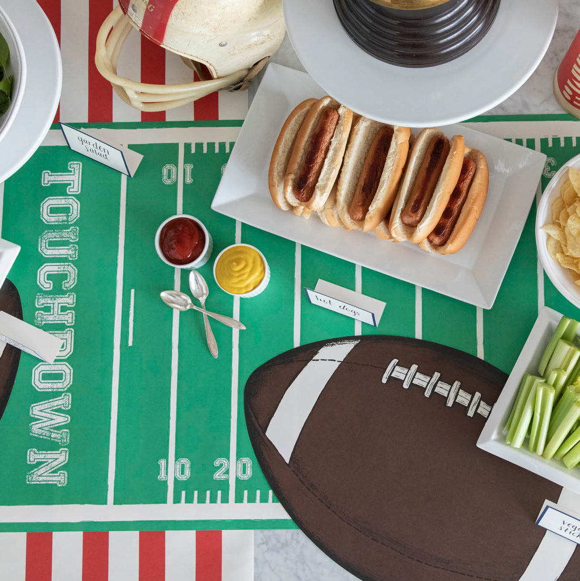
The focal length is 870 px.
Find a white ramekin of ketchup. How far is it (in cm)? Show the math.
Location: (183, 241)
Edge pixels: (157, 228), (210, 255)
Span in the image = √((210 - 157)² + (255 - 228)²) = 59 px
Physical span ≈ 7.1 cm
Depth = focal length · physical span / span in the image = 870 · 7.1 / 59 = 104.7 cm
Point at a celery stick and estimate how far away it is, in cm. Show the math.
Location: (544, 418)
Edge pixels: (539, 455), (550, 385)
Span in the image = √((550 - 539)² + (455 - 385)²) = 71 px
Physical span ≈ 7.7 cm
Depth = focal length · physical span / span in the image = 870 · 7.7 / 71 = 94.4 cm
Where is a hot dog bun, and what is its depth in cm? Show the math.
Location: (317, 154)
Edge pixels: (301, 205), (335, 101)
Span in the image = √((335 - 301)² + (205 - 101)²) = 109 px
Physical span ≈ 12.7 cm
Depth = focal length · physical span / span in the image = 870 · 12.7 / 109 = 101.4 cm
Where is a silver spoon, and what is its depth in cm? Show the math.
Location: (202, 297)
Edge pixels: (194, 270), (216, 357)
Span in the image = √((216 - 194)² + (357 - 270)²) = 90 px
Physical span ≈ 10.9 cm
Depth = focal length · physical span / span in the image = 870 · 10.9 / 90 = 105.4 cm
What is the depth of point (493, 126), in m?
1.063
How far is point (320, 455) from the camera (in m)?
1.042
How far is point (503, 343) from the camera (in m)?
1.036
